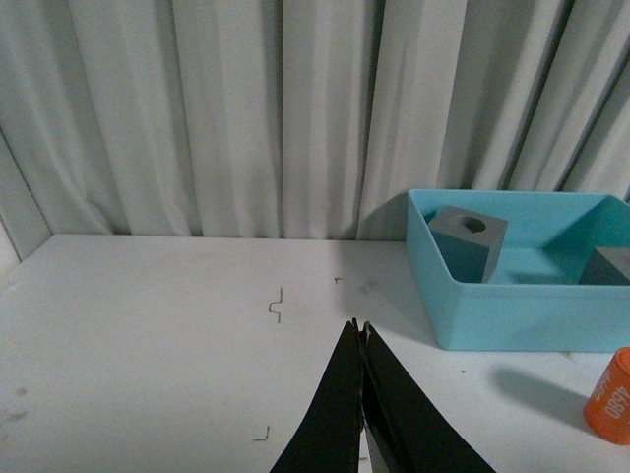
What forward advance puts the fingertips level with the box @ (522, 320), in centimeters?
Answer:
24.6
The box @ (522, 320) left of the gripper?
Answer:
No
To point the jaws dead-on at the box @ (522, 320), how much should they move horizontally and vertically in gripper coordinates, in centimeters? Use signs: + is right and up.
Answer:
[21.6, -21.5]
